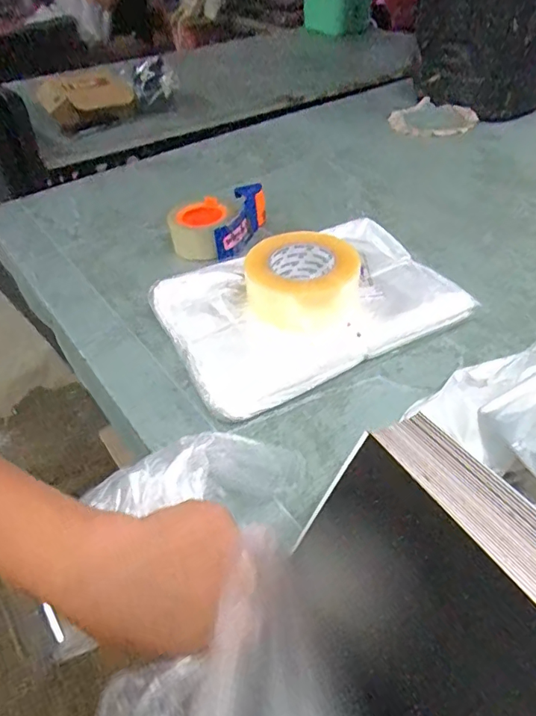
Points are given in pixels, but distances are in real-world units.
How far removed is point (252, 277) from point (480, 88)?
35.18 inches

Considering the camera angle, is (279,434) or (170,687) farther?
(279,434)

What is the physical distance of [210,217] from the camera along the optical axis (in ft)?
2.516

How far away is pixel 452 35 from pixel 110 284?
0.992 metres

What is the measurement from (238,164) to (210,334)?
22.33 inches

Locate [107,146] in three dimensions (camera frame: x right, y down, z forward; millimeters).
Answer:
(-553, -731, 1704)

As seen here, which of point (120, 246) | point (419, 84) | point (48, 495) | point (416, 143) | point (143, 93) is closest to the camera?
point (48, 495)

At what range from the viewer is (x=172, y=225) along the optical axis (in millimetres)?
759

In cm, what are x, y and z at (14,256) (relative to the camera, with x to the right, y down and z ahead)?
(-41.4, -16.5, 80.6)

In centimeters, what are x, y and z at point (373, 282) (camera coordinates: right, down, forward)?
(13.4, -9.6, 62.7)

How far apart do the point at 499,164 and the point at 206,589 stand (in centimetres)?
97.7

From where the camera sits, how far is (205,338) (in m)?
0.567

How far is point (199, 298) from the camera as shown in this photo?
606 millimetres

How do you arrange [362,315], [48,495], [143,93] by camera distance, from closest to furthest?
[48,495]
[362,315]
[143,93]

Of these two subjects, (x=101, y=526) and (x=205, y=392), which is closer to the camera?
(x=101, y=526)

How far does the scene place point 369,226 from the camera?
709 mm

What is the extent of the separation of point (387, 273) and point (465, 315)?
0.112 meters

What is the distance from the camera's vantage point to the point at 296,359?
54.1cm

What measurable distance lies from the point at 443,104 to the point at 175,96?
3.438 ft

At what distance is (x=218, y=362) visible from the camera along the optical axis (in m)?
0.540

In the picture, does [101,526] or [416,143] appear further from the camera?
[416,143]

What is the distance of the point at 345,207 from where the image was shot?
83.6 cm

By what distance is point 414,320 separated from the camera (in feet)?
1.917
